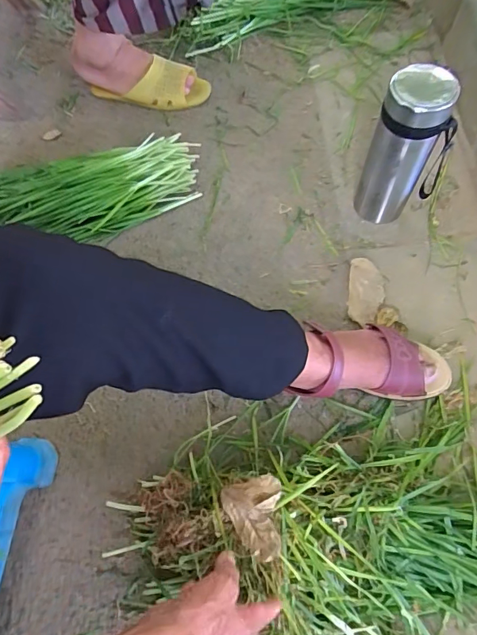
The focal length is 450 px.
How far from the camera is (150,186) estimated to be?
0.770 metres

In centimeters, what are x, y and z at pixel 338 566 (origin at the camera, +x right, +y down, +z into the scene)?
(11.0, 27.3, 48.8)

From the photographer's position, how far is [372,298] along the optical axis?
0.682 m

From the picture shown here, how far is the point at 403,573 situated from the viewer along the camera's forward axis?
50.2 centimetres

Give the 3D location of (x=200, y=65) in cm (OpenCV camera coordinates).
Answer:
(-7.8, -52.2, 92.2)

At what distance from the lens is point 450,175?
784 mm

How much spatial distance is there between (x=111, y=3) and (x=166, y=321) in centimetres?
61.9

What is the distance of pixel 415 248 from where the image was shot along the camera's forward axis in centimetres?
72.2

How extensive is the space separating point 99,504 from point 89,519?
2.3 centimetres

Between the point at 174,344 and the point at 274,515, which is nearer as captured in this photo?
the point at 174,344

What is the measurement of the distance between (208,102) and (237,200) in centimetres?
24.2

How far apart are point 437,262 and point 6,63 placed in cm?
95.1

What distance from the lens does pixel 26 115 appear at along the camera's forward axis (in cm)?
88.0

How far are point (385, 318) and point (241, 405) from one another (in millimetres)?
253

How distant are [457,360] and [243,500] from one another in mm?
373

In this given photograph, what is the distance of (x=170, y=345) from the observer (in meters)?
0.370

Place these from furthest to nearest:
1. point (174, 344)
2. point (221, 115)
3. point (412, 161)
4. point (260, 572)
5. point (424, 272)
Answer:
point (221, 115) > point (424, 272) > point (412, 161) > point (260, 572) > point (174, 344)

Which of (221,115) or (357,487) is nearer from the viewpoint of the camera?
(357,487)

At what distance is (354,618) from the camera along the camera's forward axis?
19.82 inches

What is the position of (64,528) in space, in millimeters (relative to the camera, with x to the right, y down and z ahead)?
(-232, 282, 595)

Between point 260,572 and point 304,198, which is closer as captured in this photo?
point 260,572

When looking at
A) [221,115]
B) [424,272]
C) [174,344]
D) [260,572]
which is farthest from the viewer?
[221,115]

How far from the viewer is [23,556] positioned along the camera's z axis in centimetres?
58.2
